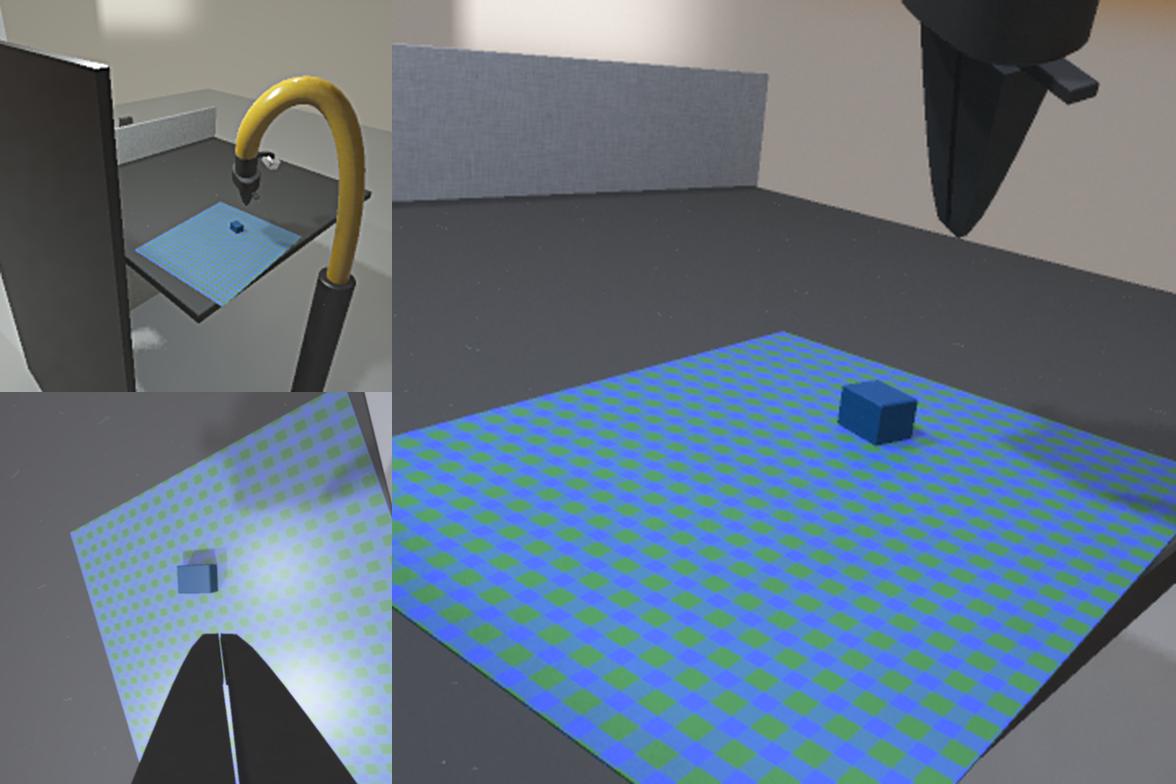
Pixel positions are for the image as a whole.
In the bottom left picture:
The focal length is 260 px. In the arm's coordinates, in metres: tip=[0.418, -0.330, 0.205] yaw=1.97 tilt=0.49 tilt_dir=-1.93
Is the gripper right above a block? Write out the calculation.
Block: pixel (197, 578)
Spot straight below the gripper: (258, 604)
Offset right in the image ≈ -0.054 m
Offset up in the image ≈ 0.024 m
Image right, in the arm's axes = (cos(yaw), sin(yaw)) = (cos(1.97), sin(1.97)) = (-0.389, 0.921)
Image up, in the arm's axes = (-sin(yaw), cos(yaw)) = (-0.921, -0.389)
Move = offset right × image right + offset up × image up = -0.054 × (-0.389, 0.921) + 0.024 × (-0.921, -0.389) = (-0.001, -0.059) m
Goal = tip + move = (0.418, -0.330) + (-0.001, -0.059) = (0.417, -0.389) m
Length of the move = √((-0.001)² + (-0.059)²) = 0.059 m
Lined up (within 0.02 m)? 0.059 ≥ 0.02, so no
